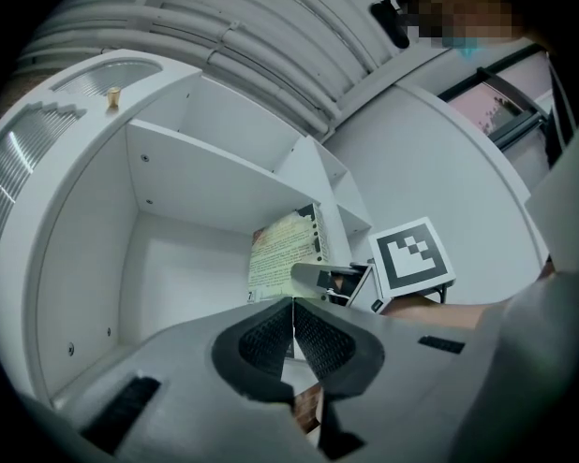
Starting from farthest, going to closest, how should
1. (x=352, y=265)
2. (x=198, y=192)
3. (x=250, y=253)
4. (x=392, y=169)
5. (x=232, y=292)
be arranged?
(x=392, y=169), (x=250, y=253), (x=232, y=292), (x=198, y=192), (x=352, y=265)

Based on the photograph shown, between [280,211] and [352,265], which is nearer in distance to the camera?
[352,265]

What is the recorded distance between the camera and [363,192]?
0.882 metres

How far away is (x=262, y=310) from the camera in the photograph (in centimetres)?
8.8

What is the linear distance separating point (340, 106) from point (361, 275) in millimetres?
1495

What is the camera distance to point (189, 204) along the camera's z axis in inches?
10.31

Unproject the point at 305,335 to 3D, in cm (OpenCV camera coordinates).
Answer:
(1.2, 7.5, 8.8)

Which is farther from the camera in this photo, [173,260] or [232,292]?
[232,292]

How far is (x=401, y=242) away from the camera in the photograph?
0.364 ft

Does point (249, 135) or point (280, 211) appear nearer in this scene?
point (280, 211)

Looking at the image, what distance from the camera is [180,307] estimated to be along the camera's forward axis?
0.243 metres

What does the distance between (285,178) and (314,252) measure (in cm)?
34.8

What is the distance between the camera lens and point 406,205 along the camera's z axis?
0.660 meters

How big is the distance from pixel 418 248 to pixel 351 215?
30.7cm

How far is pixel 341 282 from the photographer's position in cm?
14.7

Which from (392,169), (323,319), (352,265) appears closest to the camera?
(323,319)

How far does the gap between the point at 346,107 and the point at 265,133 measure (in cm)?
105.3

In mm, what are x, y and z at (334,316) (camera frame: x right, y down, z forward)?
(27, 51, 75)

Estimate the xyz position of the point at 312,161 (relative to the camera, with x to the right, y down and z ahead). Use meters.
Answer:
(0.068, -0.209, 0.391)

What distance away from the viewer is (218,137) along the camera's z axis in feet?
1.334

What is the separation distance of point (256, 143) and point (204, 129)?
0.606 feet

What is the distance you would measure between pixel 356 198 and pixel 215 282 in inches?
23.01

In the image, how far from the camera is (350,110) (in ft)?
3.127
